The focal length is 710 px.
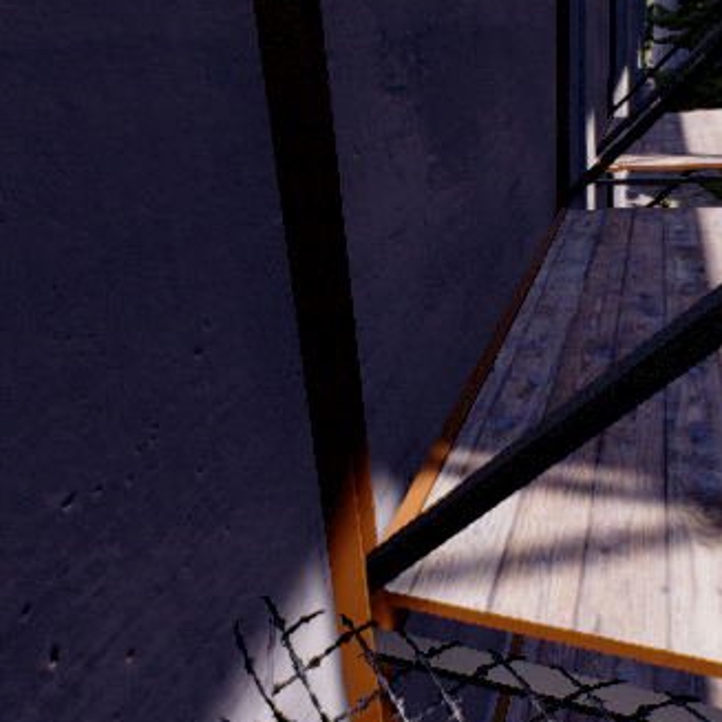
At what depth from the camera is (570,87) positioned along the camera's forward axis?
5.57m

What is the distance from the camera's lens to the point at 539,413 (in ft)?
8.90

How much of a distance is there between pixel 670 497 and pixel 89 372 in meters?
1.80

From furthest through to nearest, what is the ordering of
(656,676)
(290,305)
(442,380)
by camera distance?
(656,676) > (442,380) > (290,305)

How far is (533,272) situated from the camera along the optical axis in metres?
4.18

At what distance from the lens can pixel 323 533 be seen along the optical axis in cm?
189

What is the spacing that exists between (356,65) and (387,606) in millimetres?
1476

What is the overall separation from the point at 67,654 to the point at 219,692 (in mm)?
490

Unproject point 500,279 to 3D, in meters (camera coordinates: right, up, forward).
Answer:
(0.76, 0.46, 3.87)

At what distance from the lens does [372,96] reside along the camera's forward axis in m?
1.98

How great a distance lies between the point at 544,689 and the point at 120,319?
53.0 inches

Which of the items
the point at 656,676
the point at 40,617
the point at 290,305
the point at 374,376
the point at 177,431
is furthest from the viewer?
the point at 656,676

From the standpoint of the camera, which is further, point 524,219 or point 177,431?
point 524,219

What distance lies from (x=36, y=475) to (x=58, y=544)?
0.38ft

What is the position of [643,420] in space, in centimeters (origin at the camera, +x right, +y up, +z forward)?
(101, -20, 260)

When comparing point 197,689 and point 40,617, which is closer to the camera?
point 40,617

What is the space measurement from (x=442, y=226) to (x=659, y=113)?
10.7 ft

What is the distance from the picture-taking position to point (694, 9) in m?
15.4

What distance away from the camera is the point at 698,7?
1401 cm

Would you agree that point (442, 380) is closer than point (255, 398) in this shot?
No

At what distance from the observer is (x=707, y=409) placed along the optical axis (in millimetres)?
2632

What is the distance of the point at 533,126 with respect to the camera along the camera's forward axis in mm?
4630

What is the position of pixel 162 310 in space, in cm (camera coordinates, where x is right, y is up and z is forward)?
(-34, 9, 119)
